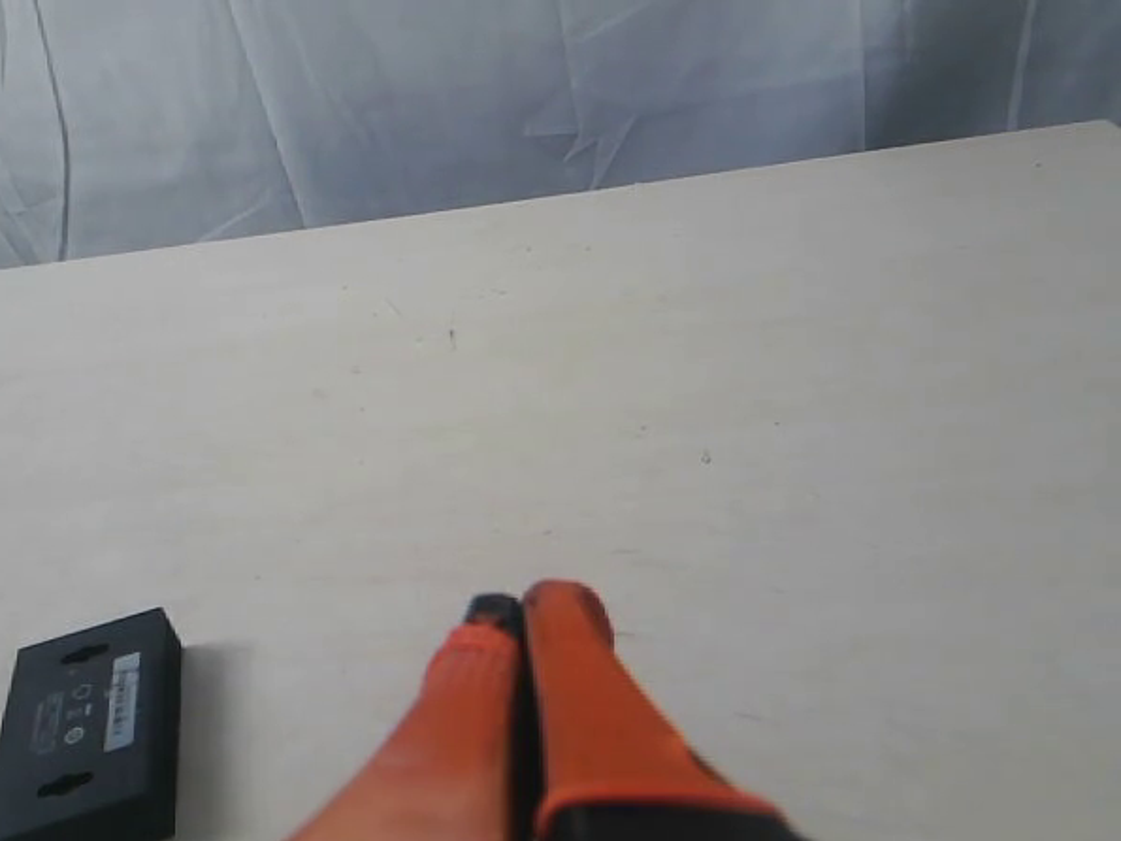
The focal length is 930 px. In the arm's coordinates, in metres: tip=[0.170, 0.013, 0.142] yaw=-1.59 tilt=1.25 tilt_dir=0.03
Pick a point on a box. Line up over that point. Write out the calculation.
Box: at (81, 745)
Spot straight below the gripper: below the picture
Offset right in the picture ≈ -0.157 m
Offset up in the picture ≈ 0.096 m
Picture right, in the arm's axes = (cos(yaw), sin(yaw)) = (cos(-1.59), sin(-1.59)) = (-0.019, -1.000)
Picture up, in the arm's axes = (-sin(yaw), cos(yaw)) = (1.000, -0.019)
Move = offset right × picture right + offset up × picture up = -0.157 × (-0.019, -1.000) + 0.096 × (1.000, -0.019) = (0.099, 0.155) m
New position = tip + move = (0.170, 0.013) + (0.099, 0.155) = (0.269, 0.168) m
Distance to move = √(0.099² + 0.155²) = 0.184 m
Lined up before the move (within 0.02 m)? 0.184 ≥ 0.02, so no
